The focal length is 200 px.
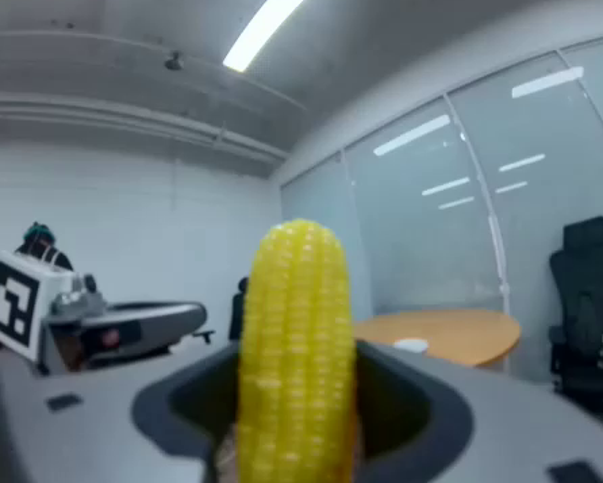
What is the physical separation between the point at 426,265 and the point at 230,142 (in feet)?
7.864

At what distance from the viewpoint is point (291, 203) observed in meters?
2.639

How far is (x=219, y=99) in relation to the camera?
2499mm

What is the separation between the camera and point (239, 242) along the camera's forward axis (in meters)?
2.497

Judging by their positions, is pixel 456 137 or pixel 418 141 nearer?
pixel 456 137

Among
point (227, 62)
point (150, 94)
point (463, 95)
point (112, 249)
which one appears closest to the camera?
point (463, 95)

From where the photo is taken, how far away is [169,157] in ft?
6.998

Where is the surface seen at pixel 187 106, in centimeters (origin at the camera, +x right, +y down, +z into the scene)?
(-148.9, -179.5, 219.5)

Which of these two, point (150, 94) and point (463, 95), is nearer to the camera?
point (463, 95)

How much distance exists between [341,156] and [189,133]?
165.1 centimetres

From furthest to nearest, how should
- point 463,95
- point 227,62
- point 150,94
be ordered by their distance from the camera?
point 150,94 → point 227,62 → point 463,95

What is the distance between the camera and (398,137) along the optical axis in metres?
1.583

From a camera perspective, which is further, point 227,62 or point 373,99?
point 373,99

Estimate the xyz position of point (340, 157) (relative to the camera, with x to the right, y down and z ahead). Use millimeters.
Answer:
(409, -886, 2059)

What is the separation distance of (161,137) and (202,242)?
1.472m

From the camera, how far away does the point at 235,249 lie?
8.011 feet

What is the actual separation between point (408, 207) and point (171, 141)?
109.51 inches

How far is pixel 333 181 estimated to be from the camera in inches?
83.98

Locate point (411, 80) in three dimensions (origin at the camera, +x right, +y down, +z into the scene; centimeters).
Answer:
(99.8, -144.8, 144.4)

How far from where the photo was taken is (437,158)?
135.2 cm

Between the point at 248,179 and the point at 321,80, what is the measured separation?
1661mm

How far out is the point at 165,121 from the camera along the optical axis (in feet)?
5.475

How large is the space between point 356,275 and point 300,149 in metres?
1.712
